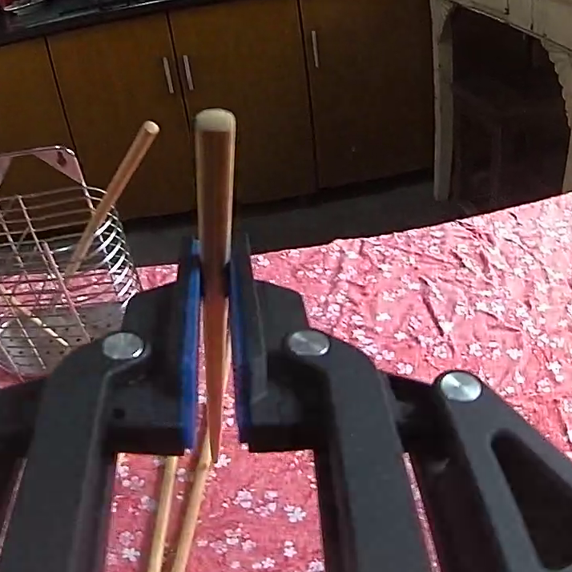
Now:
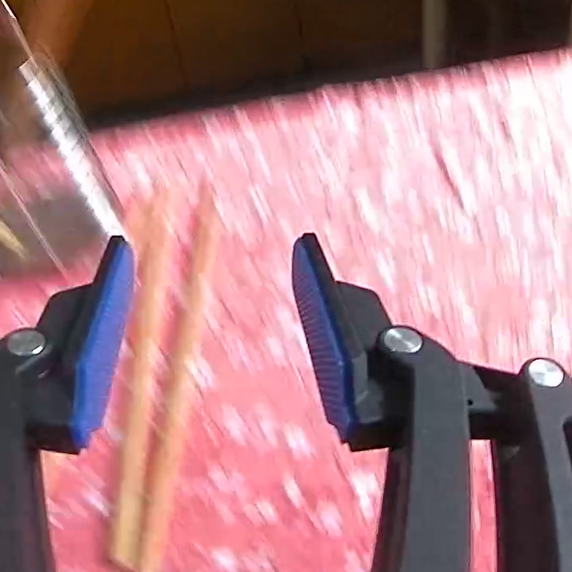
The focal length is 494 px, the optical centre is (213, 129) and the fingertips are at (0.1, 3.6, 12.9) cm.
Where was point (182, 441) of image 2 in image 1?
[201, 510]
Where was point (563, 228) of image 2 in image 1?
[526, 345]
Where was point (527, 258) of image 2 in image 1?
[491, 371]
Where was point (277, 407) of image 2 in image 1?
[279, 487]
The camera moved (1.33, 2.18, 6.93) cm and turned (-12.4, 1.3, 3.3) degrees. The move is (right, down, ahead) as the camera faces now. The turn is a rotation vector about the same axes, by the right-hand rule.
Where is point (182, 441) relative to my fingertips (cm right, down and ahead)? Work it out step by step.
In image 1: (201, 510)
Lens distortion: too large to triangulate
Estimated depth ≈ 20.1 cm
Right of the camera ≈ -1.5 cm
Down from the camera ≈ 14.9 cm
Offset = (right, down, depth) − fingertips = (-1.5, 14.9, 20.1) − (0.1, 3.6, 12.9) = (-1.6, 11.3, 7.2) cm
Is that point where the fingertips would close? no
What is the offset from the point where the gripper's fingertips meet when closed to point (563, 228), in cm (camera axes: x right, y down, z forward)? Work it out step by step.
In image 1: (526, 345)
Lens distortion: too large to triangulate
Estimated depth ≈ 24.6 cm
Right of the camera ≈ 21.8 cm
Down from the camera ≈ 6.2 cm
Offset = (right, down, depth) − fingertips = (21.8, 6.2, 24.6) − (0.1, 3.6, 12.9) = (21.7, 2.6, 11.7) cm
Is that point where the fingertips would close? no
